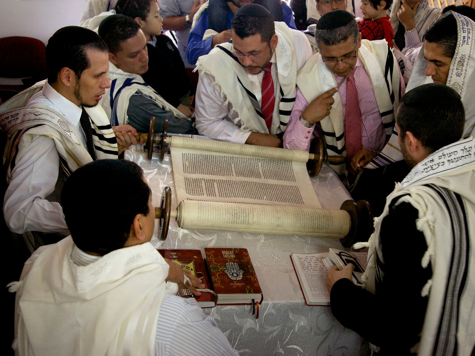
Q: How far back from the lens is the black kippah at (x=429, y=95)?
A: Approximately 146 cm.
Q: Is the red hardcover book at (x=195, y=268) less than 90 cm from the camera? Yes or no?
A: no
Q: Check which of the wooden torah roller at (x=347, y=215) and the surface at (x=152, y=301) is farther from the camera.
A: It would be the wooden torah roller at (x=347, y=215).
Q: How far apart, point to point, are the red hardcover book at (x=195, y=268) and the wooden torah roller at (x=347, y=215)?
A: It's about 52 cm.
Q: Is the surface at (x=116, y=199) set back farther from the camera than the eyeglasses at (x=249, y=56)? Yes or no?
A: no
